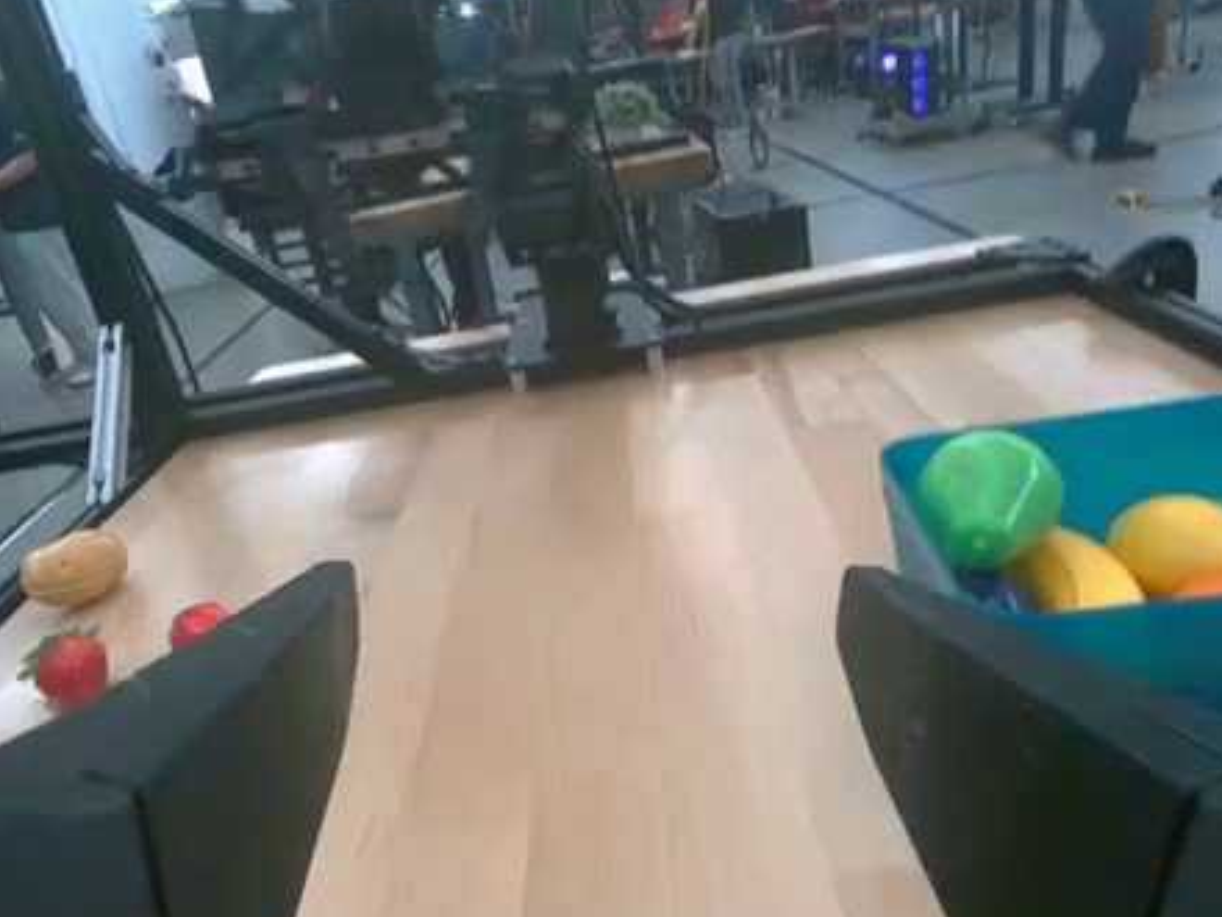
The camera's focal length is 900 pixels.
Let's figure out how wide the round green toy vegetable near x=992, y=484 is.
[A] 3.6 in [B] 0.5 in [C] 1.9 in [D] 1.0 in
C
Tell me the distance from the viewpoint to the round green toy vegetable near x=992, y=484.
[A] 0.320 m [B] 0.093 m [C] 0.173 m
A
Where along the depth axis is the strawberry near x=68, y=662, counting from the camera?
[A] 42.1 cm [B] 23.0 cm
A
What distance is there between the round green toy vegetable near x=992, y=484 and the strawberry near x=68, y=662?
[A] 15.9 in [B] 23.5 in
A
